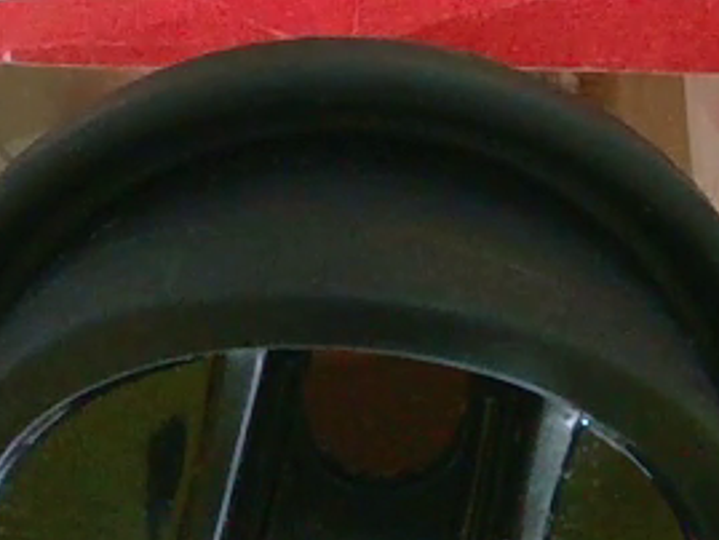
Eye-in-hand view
**How far away does the spot at pixel (514, 306) sit from the point where this was shot (centimeters)?**
7.2 centimeters.

**How far away from the viewer does the spot at pixel (391, 113) sit (centimeters)?**
8.3 centimeters.

**how far the spot at pixel (391, 113) from the spot at pixel (514, 306)
Measure in centimeters.**
2.0 centimeters.

